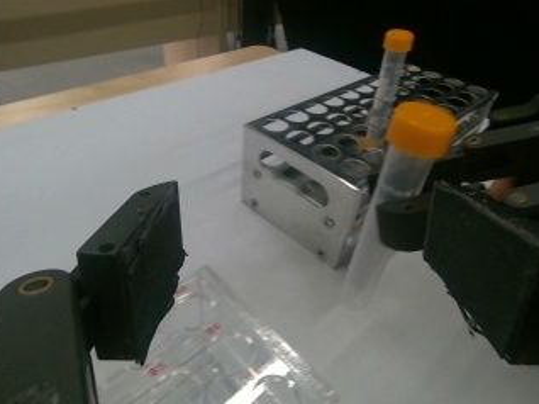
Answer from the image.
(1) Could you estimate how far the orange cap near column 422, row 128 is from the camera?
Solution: 4.6 inches
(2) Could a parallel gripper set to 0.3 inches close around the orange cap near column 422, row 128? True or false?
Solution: False
